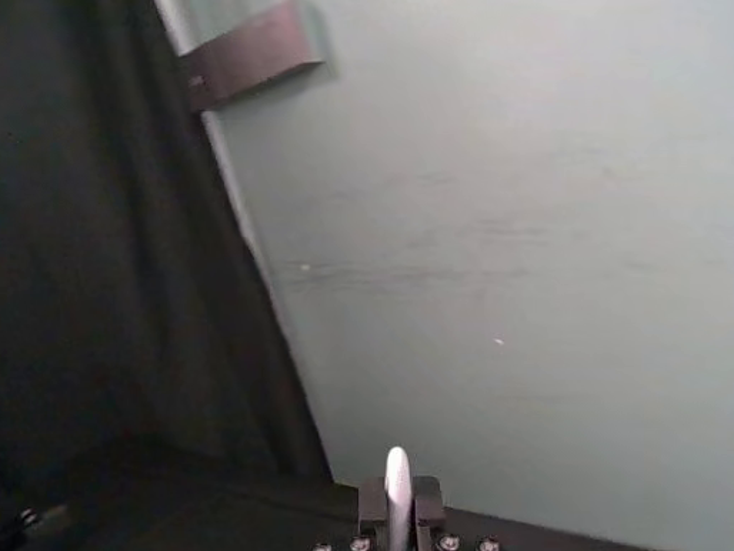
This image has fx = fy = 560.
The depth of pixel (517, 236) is 28.7in.
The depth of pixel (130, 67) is 34.9in.
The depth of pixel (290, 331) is 40.6in.
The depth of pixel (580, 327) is 28.5in.
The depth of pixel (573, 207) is 26.7in.
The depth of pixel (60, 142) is 33.2in.
